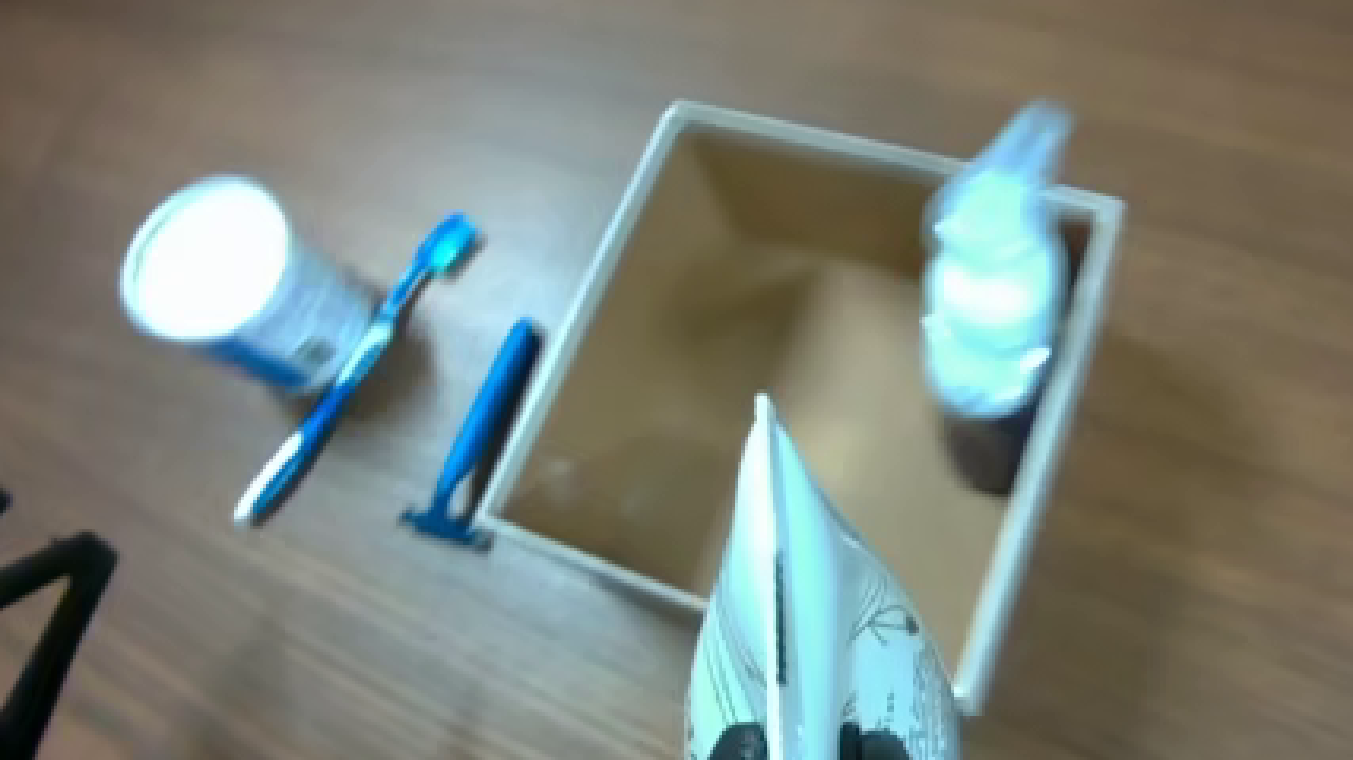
I'm curious how wide the container at 232,289 is. Use metres. 0.065 m
How far off is the container at 232,289 from whoever took this picture (metres)? 0.457 m
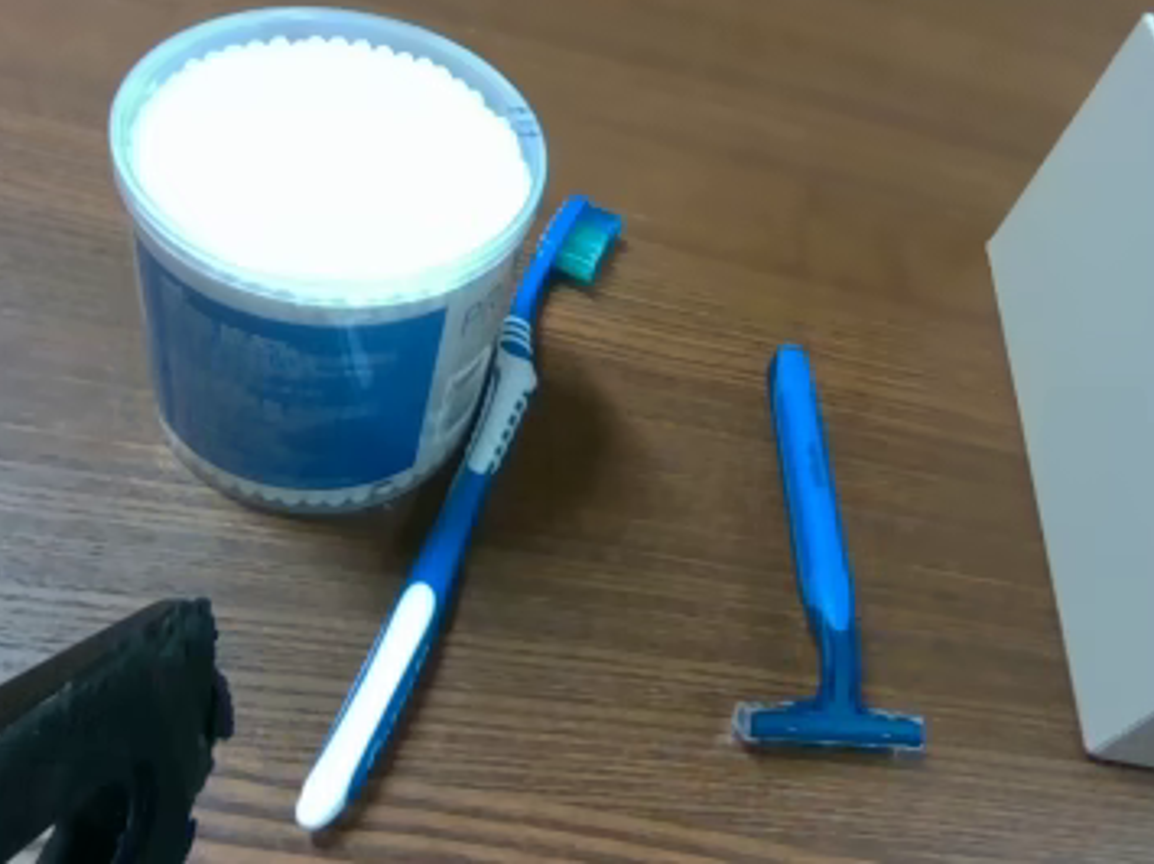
How far off is the container at 316,375 from whoever took this picture (metres)? 0.197 m
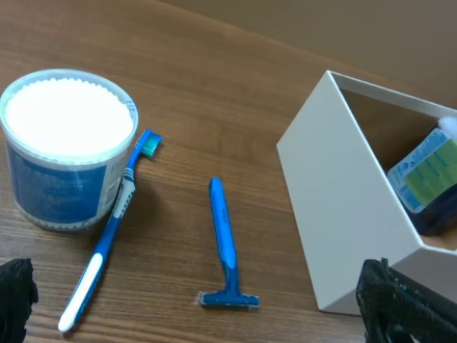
How far off is the container at 64,185 from whoever took this picture (metres)? 0.195 m
